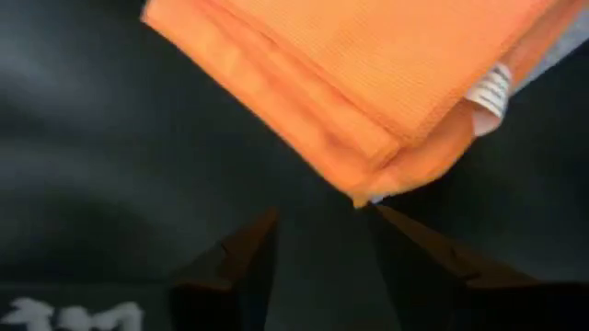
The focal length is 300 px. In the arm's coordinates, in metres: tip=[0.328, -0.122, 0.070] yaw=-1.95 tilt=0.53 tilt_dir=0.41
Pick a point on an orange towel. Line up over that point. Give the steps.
Orange towel: at (354, 72)
Going straight down, the gripper lands at: (347, 205)
Gap right in the image ≈ 0.004 m
Gap up in the image ≈ 0.065 m
Image right, in the arm's axes = (cos(yaw), sin(yaw)) = (cos(-1.95), sin(-1.95)) = (-0.370, -0.929)
Image up, in the arm's axes = (-sin(yaw), cos(yaw)) = (0.929, -0.370)
Move = gap right * image right + gap up * image up = 0.004 * (-0.370, -0.929) + 0.065 * (0.929, -0.370) = (0.059, -0.028) m
New position = tip + move = (0.328, -0.122) + (0.059, -0.028) = (0.387, -0.150) m
Length of the move = sqrt(0.059^2 + (-0.028)^2) = 0.065 m
Lined up already (within 0.02 m)? 0.065 >= 0.02, so no
